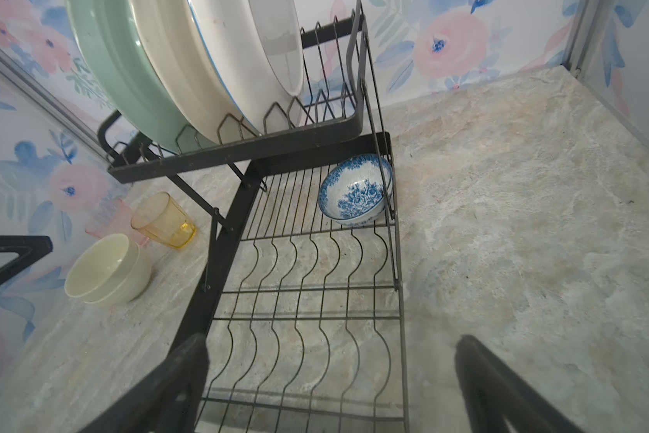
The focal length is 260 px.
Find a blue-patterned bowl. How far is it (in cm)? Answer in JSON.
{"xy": [356, 191], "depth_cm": 42.8}
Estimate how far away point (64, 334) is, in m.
0.50
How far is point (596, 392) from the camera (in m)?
0.24
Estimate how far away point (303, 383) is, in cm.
31.9
